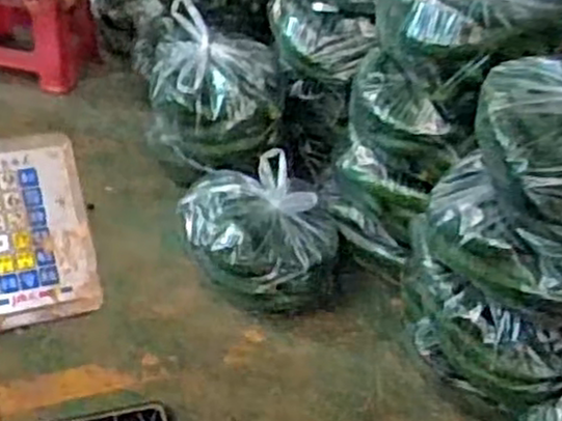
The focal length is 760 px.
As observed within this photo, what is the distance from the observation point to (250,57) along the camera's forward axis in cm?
158.1

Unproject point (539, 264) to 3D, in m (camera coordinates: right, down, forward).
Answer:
(0.327, 0.072, 1.008)

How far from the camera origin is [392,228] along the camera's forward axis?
4.791 ft

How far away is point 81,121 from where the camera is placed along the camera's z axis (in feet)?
6.550

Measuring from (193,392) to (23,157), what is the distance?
752mm

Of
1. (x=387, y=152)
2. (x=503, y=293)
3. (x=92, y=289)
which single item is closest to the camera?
(x=92, y=289)

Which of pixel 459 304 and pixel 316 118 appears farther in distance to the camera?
pixel 316 118

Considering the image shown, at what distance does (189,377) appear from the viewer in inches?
50.36

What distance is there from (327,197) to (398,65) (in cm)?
29.6

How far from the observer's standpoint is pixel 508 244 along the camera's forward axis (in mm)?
1049

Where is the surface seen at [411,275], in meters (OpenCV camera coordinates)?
(0.236, 0.121, 1.420)

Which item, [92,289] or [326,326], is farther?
[326,326]

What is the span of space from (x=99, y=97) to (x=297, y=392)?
43.02 inches

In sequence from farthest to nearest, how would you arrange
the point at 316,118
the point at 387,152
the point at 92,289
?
the point at 316,118 → the point at 387,152 → the point at 92,289

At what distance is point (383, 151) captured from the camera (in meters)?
1.364

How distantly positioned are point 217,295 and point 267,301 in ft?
0.302

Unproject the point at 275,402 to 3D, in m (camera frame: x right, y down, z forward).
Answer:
(-0.009, 0.314, 1.224)

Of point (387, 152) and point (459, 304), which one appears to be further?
point (387, 152)

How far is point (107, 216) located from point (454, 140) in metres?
0.748

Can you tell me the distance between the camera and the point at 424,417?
1.271m

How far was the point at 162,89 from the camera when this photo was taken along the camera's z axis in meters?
1.548

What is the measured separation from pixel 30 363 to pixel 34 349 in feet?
0.079

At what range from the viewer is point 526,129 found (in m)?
0.998
